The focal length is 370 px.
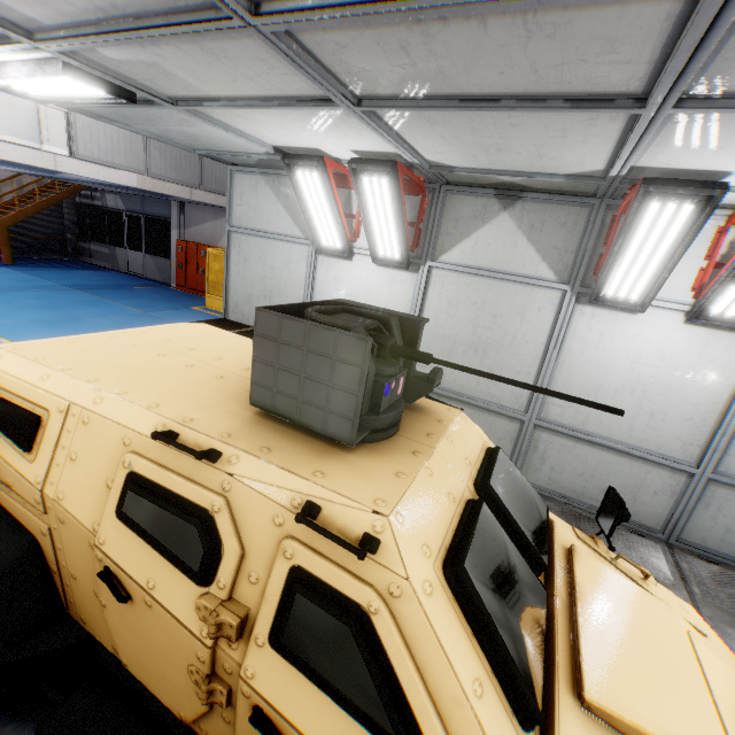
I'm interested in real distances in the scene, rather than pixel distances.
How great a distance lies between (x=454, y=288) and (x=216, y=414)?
14.1 ft

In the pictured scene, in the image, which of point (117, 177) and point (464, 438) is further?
point (117, 177)

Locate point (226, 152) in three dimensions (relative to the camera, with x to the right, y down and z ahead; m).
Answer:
(-2.16, -3.31, 5.65)

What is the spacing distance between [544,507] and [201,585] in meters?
1.96

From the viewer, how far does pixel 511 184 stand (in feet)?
15.3

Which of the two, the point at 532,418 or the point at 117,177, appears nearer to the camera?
the point at 532,418

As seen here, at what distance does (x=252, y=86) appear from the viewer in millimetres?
2875

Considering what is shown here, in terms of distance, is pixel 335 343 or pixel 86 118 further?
pixel 86 118

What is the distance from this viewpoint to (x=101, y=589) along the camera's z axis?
1761 millimetres

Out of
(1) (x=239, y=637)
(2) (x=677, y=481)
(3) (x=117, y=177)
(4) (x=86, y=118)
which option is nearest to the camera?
(1) (x=239, y=637)

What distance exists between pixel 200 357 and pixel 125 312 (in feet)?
37.6

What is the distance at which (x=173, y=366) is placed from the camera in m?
2.37

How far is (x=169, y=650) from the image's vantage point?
159 cm

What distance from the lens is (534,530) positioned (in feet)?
6.54

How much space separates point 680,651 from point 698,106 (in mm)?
2741

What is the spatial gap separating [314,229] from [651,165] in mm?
4190

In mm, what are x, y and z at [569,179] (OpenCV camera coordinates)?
(2105, -1961, 3838)

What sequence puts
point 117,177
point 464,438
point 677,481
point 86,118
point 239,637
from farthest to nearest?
point 117,177 → point 86,118 → point 677,481 → point 464,438 → point 239,637

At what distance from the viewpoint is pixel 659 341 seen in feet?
14.6

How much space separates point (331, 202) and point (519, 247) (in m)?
2.61

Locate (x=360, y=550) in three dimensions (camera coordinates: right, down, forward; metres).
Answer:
(-0.03, 0.62, 1.25)

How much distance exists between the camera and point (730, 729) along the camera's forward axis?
1.41m

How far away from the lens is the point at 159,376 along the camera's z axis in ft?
7.22
